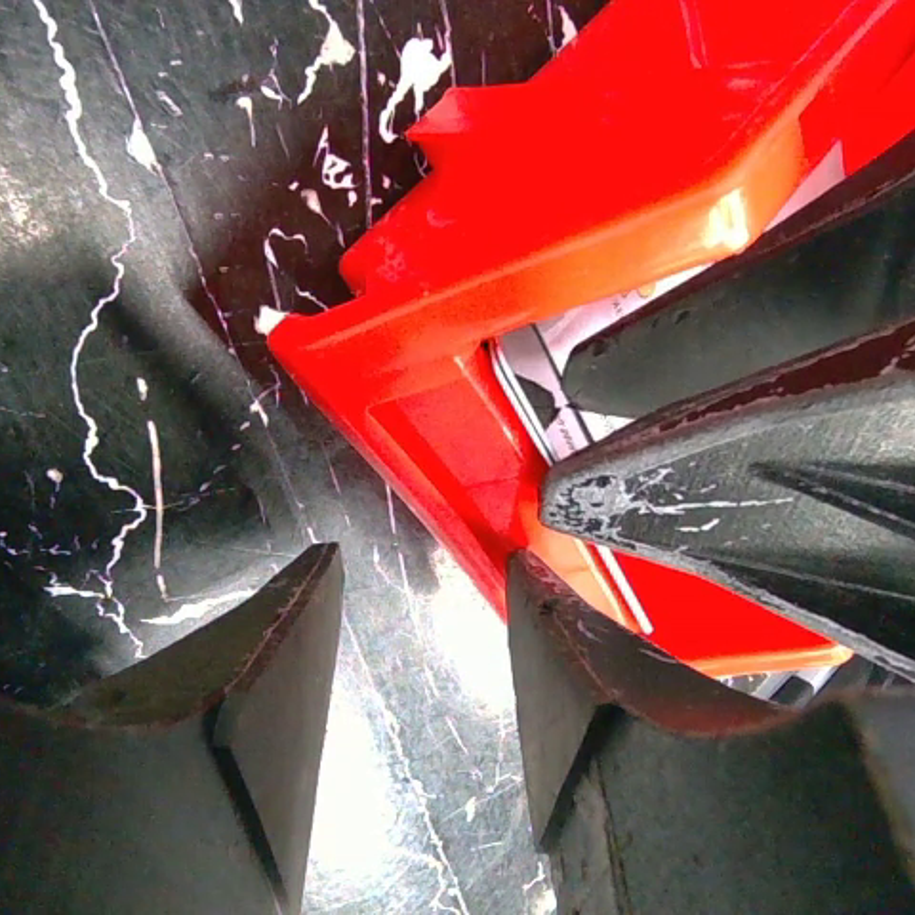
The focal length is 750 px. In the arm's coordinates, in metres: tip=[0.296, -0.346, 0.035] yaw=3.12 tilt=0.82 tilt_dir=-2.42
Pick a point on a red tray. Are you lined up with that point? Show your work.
Red tray: at (580, 210)
Spot straight below the gripper: (357, 522)
Offset right in the image ≈ -0.002 m
Offset up in the image ≈ 0.068 m
Image right, in the arm's axes = (cos(yaw), sin(yaw)) = (cos(3.12), sin(3.12)) = (-1.000, 0.022)
Image up, in the arm's axes = (-sin(yaw), cos(yaw)) = (-0.022, -1.000)
Move = offset right × image right + offset up × image up = -0.002 × (-1.000, 0.022) + 0.068 × (-0.022, -1.000) = (0.001, -0.068) m
New position = tip + move = (0.296, -0.346) + (0.001, -0.068) = (0.297, -0.414) m
Distance to move = √(0.001² + (-0.068)²) = 0.068 m
Lined up (within 0.02 m)? 0.068 ≥ 0.02, so no
